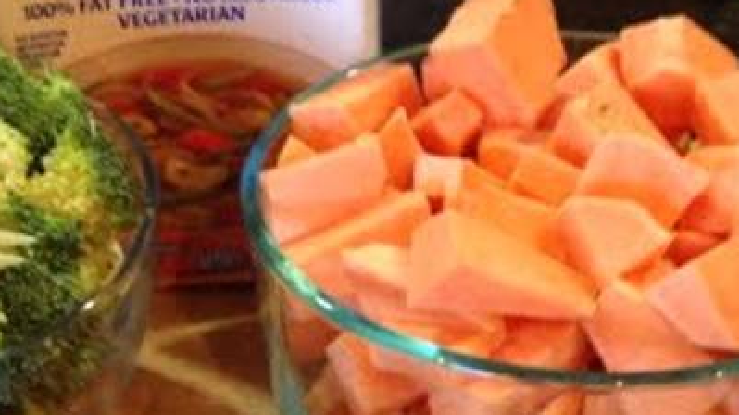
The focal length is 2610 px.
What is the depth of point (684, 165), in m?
0.70
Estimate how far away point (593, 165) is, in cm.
70.6
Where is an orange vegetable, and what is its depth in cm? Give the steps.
Location: (489, 273)
Opposite edges: (412, 251), (593, 301)
Size in the image = √((593 - 412)² + (301 - 251)²) = 188 px
Actual size ≈ 4.9 cm
Distance from the camera = focal length · actual size / size in the image = 2610 · 4.9 / 188 = 68.0 cm
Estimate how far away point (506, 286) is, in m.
0.68
